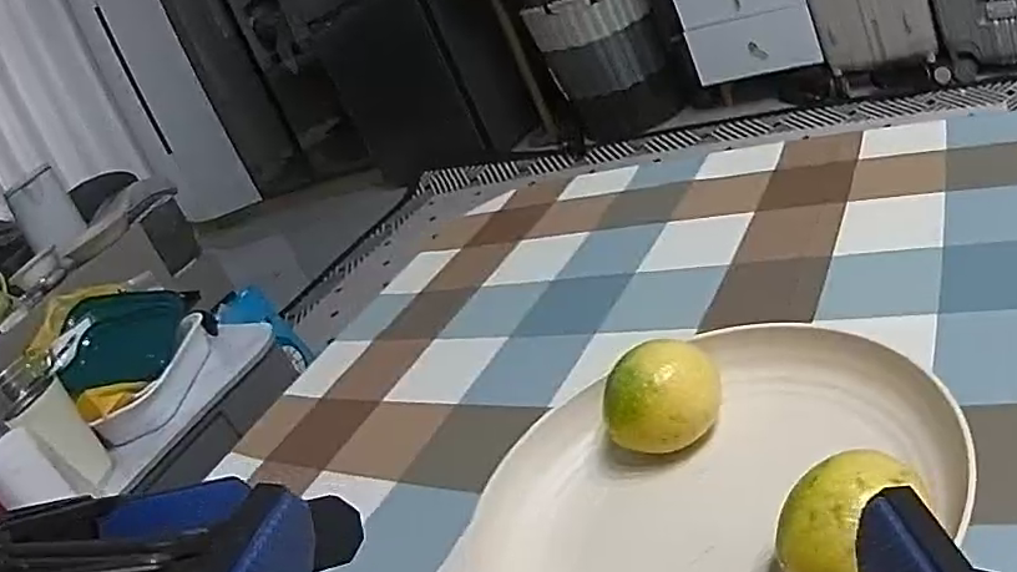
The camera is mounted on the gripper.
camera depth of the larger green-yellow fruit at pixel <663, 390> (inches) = 12.2
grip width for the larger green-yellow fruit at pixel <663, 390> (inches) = 1.9
